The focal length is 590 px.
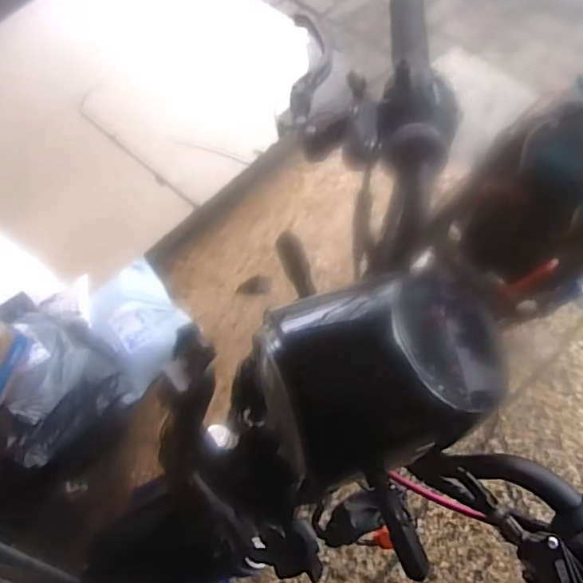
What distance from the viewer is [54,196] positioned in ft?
6.141

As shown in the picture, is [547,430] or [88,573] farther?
[547,430]

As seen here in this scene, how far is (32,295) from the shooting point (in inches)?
62.44

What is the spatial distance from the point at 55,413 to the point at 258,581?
2.013 feet

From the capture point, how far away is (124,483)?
1.525 meters

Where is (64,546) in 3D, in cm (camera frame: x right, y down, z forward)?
(-60.3, 67.9, 148.8)

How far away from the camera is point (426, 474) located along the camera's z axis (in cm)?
50.1

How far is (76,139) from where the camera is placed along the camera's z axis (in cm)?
206.7

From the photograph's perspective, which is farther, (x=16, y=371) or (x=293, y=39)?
(x=293, y=39)

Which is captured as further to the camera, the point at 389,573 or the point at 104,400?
the point at 104,400

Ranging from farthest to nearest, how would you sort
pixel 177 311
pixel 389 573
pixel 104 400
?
1. pixel 177 311
2. pixel 104 400
3. pixel 389 573

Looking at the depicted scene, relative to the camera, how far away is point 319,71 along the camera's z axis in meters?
0.619

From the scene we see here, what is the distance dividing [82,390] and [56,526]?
0.410 metres

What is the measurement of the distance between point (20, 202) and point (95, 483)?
0.874 meters

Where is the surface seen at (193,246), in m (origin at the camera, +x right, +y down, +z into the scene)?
(-0.285, -0.111, 1.803)

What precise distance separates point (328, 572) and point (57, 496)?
0.718 m

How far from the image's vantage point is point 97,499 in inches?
59.63

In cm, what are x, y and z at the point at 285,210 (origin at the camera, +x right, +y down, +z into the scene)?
(-1.4, -22.2, 185.6)

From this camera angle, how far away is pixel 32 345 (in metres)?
1.368

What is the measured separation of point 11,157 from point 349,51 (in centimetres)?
142.6

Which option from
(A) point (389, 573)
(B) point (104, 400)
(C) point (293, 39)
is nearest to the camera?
(A) point (389, 573)

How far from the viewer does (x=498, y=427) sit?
1457 millimetres

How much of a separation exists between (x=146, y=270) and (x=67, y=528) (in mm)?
736
